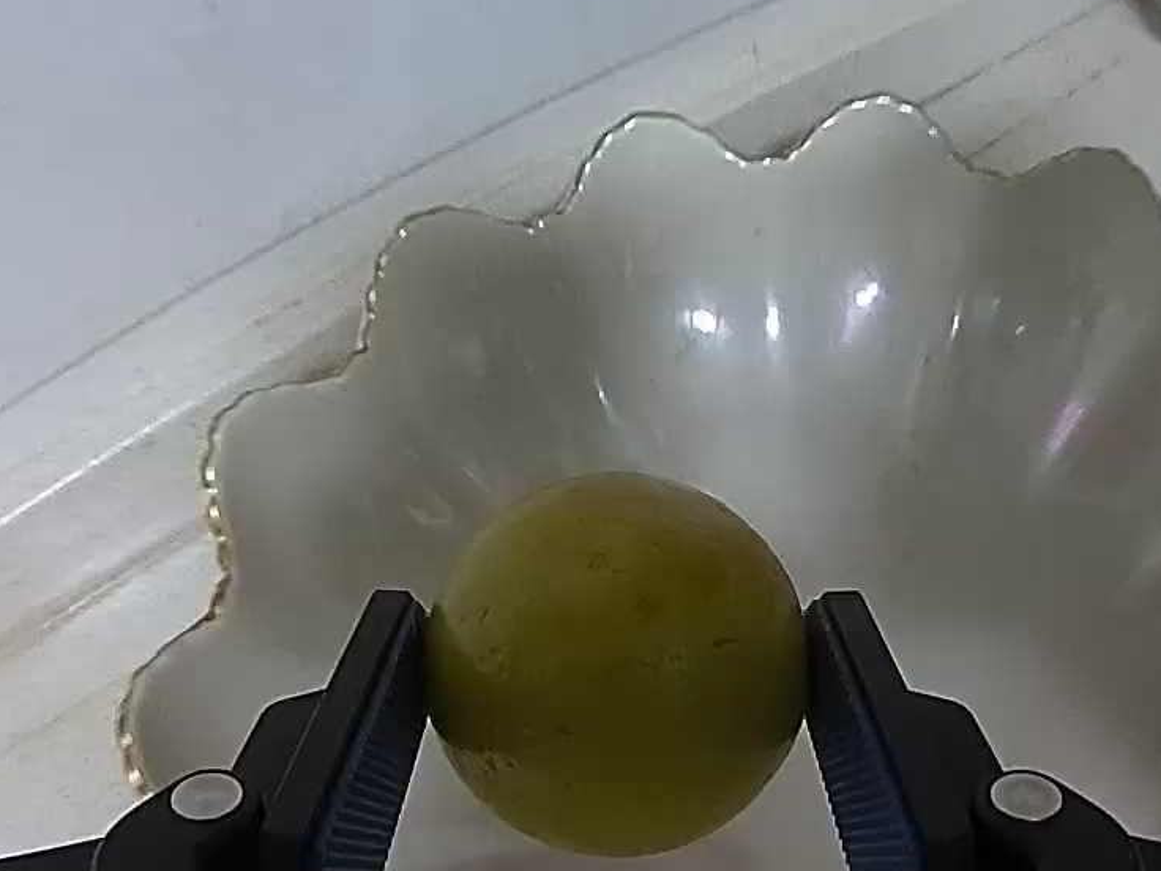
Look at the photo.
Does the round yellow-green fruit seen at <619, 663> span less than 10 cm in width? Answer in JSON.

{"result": true}

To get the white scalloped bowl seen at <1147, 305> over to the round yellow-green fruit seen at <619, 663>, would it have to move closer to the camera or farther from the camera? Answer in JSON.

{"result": "closer"}

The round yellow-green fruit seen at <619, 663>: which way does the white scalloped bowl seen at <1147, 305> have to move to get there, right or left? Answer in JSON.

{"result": "left"}

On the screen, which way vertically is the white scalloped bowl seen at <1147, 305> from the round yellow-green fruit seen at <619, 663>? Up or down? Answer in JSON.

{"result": "up"}

